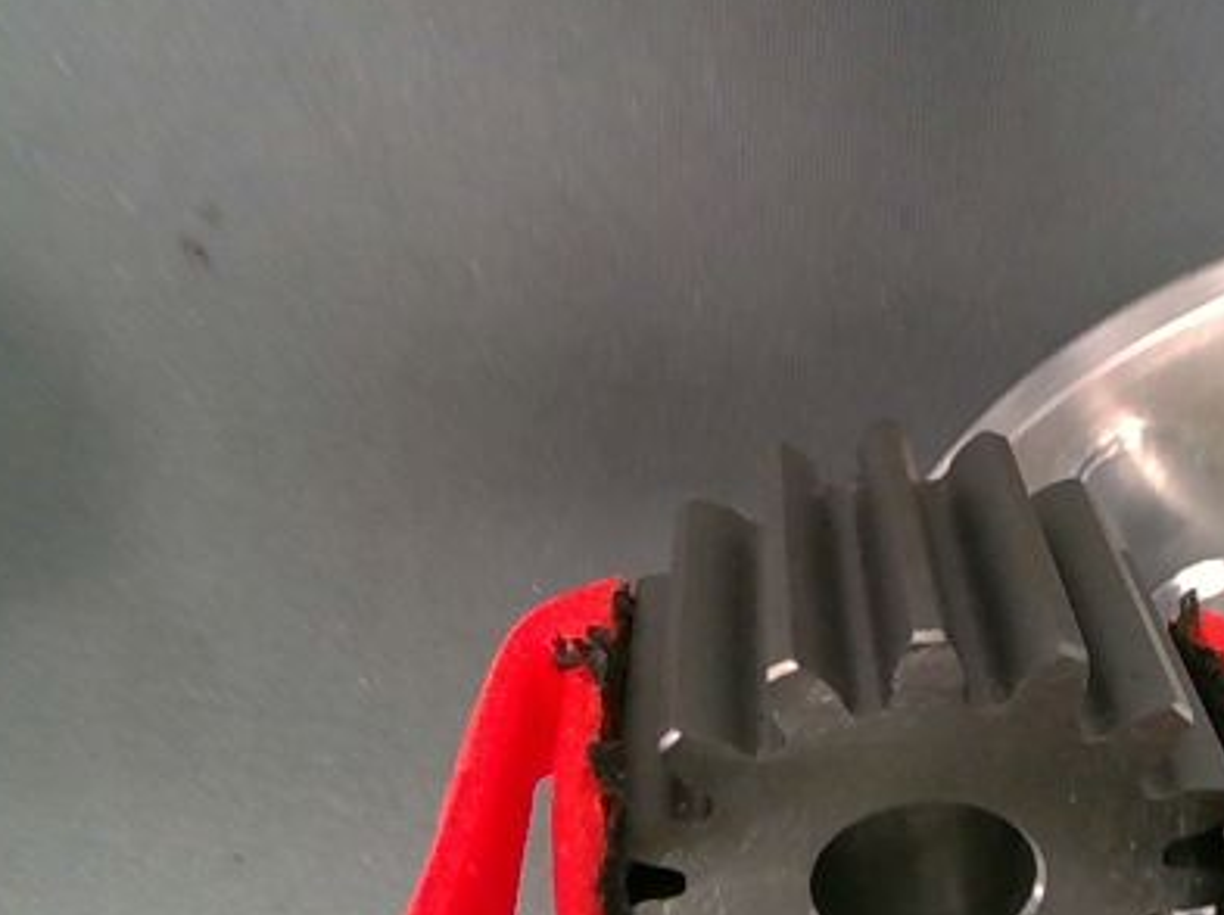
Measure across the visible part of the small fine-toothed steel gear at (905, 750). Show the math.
Physical size: about 3.9 cm
Endpoints: (627, 750), (1219, 750)
Apparent size = 1219 - 627 = 592 px
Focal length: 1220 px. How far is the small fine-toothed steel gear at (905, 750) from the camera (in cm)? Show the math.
Distance = focal length * physical size / apparent size = 1220 * 3.9 / 592 = 8.0 cm
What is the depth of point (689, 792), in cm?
7.8
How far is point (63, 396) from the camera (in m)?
0.14
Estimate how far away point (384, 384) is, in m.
0.14
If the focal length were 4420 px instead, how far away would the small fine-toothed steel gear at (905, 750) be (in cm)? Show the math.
Distance = focal length * physical size / apparent size = 4420 * 3.9 / 592 = 29.1 cm
